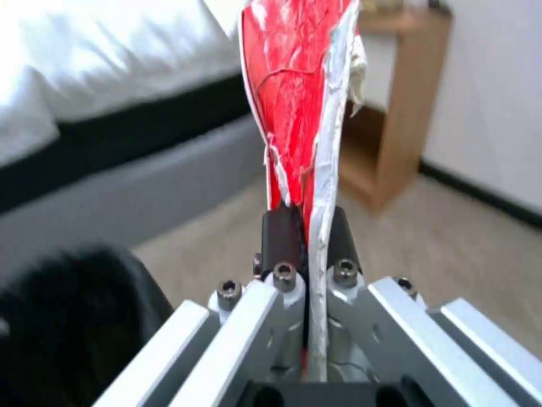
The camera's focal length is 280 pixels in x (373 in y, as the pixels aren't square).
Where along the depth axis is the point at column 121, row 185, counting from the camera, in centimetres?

~74.6 centimetres

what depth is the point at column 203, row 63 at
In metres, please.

~0.760 metres

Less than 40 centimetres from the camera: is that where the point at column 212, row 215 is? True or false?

false

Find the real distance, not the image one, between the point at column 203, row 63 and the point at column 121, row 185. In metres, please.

~0.339 metres

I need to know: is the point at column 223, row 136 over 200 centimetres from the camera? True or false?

false

